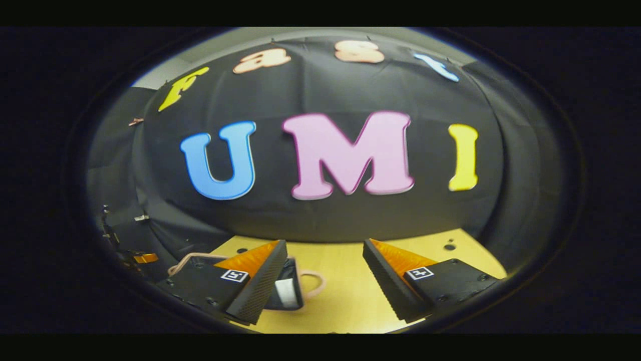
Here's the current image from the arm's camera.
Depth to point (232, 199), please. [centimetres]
Roughly 48.8 centimetres.
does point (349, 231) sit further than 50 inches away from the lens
No.
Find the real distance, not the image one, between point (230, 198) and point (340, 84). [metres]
Roughly 0.570 metres.
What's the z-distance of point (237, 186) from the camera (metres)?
Roughly 0.462 metres.
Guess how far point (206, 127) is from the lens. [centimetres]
Roughly 36.7 centimetres.
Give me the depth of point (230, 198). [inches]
Roughly 19.2 inches.
